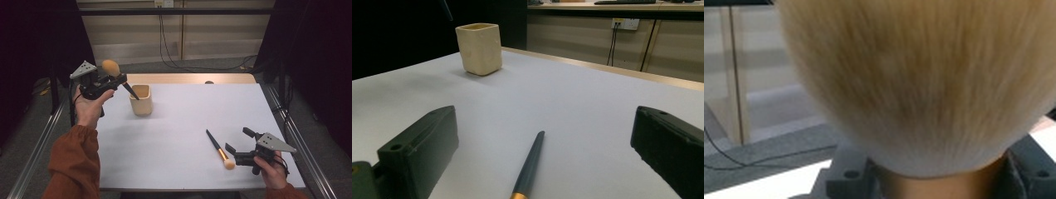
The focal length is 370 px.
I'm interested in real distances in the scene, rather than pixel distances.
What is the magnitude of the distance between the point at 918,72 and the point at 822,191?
37 millimetres

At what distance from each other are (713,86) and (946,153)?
1464 millimetres

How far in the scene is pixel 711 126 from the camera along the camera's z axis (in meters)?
1.499

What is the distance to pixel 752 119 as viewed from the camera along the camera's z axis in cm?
158.0

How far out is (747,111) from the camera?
5.069 ft

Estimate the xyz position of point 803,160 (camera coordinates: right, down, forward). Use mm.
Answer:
(-322, 260, 1562)

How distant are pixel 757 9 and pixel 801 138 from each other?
60.1 cm

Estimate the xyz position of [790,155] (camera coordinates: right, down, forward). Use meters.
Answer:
(-0.382, 0.240, 1.576)

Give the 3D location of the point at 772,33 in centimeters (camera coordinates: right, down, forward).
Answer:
(-41.1, -25.4, 146.2)

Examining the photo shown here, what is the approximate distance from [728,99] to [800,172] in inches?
42.51

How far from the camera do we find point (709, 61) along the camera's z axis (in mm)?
1343

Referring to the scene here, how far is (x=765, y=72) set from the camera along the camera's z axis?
1517 millimetres

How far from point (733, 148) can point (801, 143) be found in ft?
0.922

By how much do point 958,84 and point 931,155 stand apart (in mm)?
17

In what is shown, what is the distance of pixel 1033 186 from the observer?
7.2 centimetres

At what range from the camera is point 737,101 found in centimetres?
146.4

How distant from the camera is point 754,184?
1.522 ft

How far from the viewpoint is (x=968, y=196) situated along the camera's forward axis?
83 millimetres
